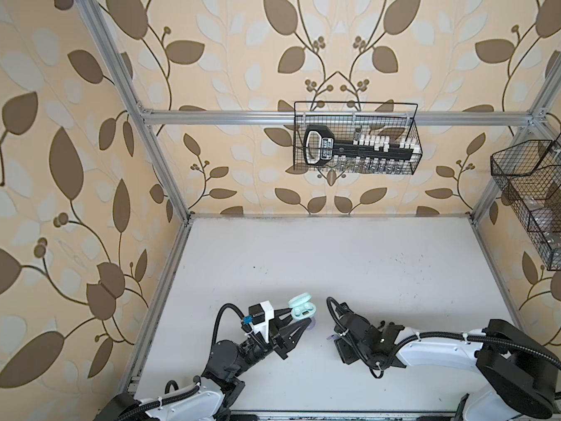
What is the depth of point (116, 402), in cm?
46.1
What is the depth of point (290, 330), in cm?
67.5
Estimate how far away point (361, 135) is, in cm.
81.8
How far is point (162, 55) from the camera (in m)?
0.820
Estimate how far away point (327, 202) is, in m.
1.214
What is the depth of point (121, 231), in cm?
87.2
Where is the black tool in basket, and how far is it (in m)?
(321, 146), 0.848 m
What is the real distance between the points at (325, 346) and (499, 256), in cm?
74.9
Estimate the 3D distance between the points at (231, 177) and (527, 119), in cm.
97.8
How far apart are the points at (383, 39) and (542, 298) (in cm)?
86.5
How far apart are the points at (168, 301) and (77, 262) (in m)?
0.333
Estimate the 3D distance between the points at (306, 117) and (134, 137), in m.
0.533
